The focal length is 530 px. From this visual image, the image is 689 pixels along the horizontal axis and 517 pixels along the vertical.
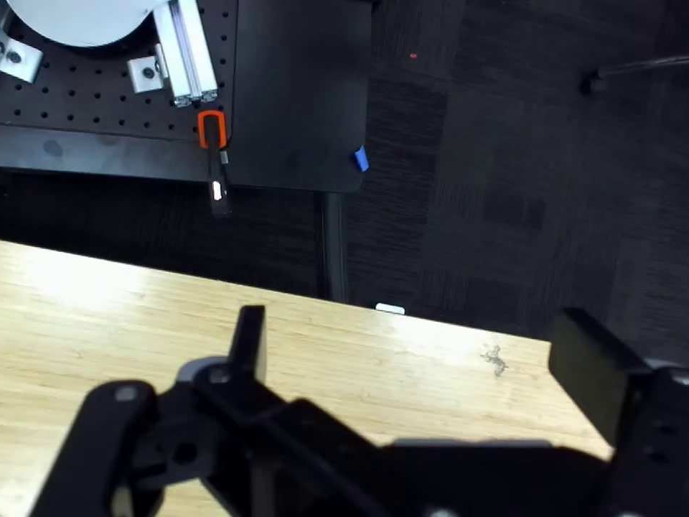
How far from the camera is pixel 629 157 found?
5.316ft

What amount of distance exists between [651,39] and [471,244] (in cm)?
83.9

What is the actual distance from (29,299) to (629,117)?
5.452 ft

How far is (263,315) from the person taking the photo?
14.5 cm

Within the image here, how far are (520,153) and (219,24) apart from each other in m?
1.15

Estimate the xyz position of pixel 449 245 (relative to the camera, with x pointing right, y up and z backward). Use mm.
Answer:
(288, 37, -1473)

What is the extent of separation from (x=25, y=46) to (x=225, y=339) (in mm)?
360

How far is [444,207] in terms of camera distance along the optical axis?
4.809 ft

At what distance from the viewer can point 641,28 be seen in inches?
63.68

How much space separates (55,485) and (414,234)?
138.9 cm

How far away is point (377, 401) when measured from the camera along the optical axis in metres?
0.63

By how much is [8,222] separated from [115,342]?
0.83 m

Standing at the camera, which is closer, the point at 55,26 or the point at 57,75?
the point at 55,26

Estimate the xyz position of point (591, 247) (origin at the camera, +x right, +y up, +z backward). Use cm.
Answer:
(72.0, 3.2, -159.2)

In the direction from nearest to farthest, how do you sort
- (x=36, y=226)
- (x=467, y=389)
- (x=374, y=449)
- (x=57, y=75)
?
1. (x=374, y=449)
2. (x=57, y=75)
3. (x=467, y=389)
4. (x=36, y=226)

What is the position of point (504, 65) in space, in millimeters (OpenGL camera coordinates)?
(444, 539, -1505)

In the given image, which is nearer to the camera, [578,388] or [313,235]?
[578,388]

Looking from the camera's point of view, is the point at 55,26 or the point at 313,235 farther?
the point at 313,235

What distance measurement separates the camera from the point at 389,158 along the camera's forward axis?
4.658 feet

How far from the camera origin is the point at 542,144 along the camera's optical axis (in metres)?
1.54

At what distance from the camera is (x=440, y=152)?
145.8 cm

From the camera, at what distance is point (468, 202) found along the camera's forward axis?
1484 millimetres

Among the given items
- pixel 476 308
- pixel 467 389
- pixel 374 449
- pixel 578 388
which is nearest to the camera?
pixel 374 449
